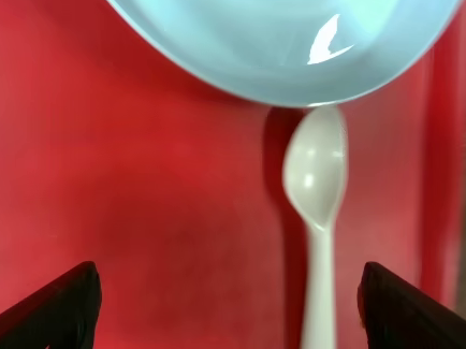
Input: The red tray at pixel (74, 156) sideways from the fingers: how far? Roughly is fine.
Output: I'd say 5 cm left.
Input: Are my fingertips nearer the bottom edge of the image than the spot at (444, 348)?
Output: No.
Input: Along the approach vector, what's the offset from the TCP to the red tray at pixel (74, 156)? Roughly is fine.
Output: Approximately 4 cm.
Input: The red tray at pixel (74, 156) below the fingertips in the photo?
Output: No.
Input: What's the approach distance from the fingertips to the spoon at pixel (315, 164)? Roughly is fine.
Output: Still 7 cm.
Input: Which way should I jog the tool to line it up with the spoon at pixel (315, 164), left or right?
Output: For the spoon at pixel (315, 164), it's right.
